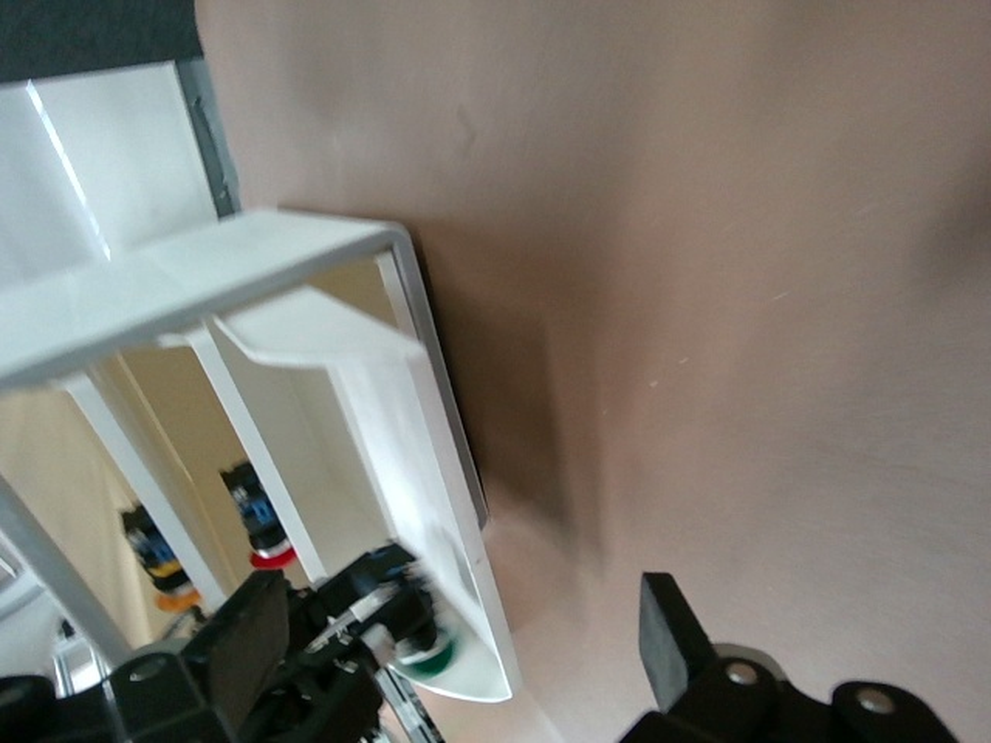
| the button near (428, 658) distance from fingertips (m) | 0.287 |
